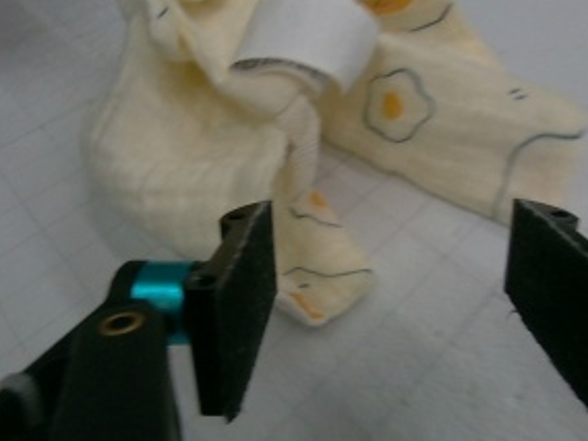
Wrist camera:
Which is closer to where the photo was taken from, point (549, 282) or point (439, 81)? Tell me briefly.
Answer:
Looks like point (549, 282).
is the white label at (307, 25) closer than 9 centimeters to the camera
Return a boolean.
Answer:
false
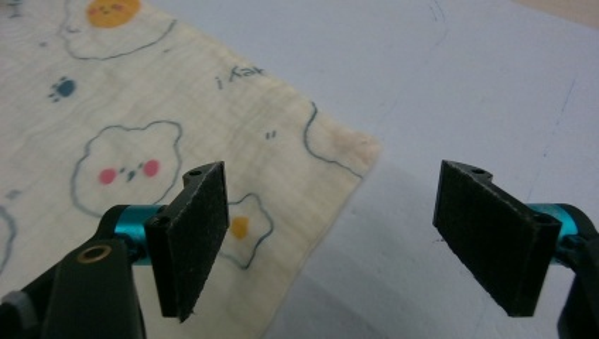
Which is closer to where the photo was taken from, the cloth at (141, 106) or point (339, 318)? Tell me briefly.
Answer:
Looks like point (339, 318).
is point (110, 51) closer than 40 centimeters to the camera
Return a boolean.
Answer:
true
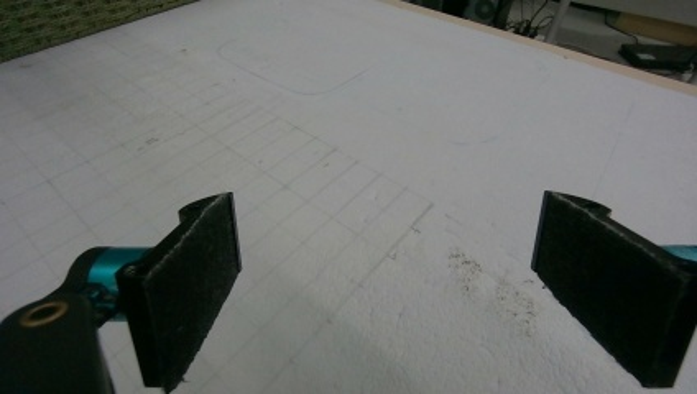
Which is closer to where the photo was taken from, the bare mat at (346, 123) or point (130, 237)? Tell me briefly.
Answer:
Looks like point (130, 237).
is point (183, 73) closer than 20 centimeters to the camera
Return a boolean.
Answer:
false
